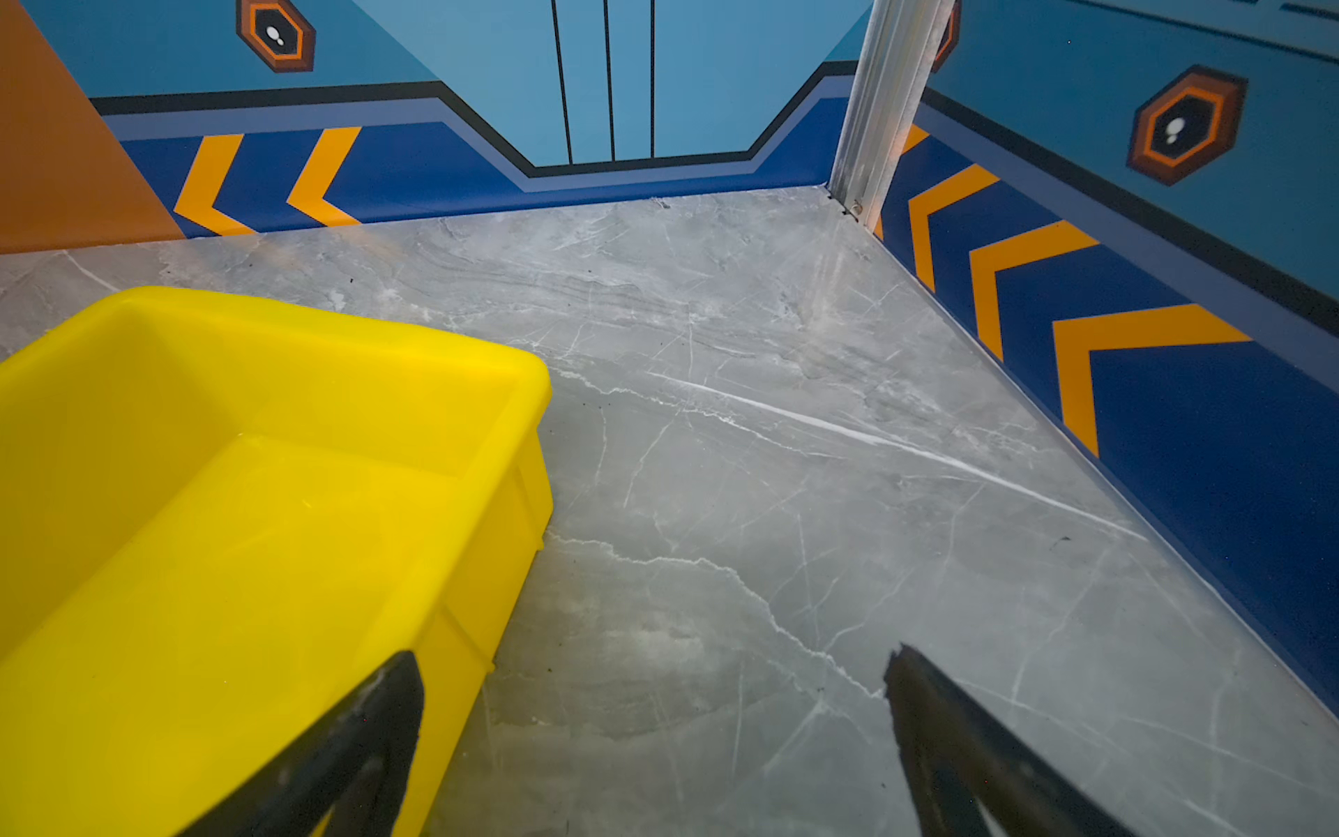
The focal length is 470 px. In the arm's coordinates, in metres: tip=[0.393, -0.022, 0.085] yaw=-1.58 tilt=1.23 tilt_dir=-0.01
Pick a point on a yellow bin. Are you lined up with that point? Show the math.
Yellow bin: pixel (276, 501)
Spot straight below the gripper: (649, 753)
Gap right in the picture ≈ -0.161 m
Gap up in the picture ≈ 0.086 m
Picture right, in the arm's axes = (cos(yaw), sin(yaw)) = (cos(-1.58), sin(-1.58)) = (-0.009, -1.000)
Picture up, in the arm's axes = (-sin(yaw), cos(yaw)) = (1.000, -0.009)
Move = gap right × picture right + gap up × picture up = -0.161 × (-0.009, -1.000) + 0.086 × (1.000, -0.009) = (0.087, 0.160) m
Target = tip + move = (0.393, -0.022) + (0.087, 0.160) = (0.480, 0.138) m
Distance to move = √(0.087² + 0.160²) = 0.182 m
Lined up (within 0.02 m)? 0.182 ≥ 0.02, so no
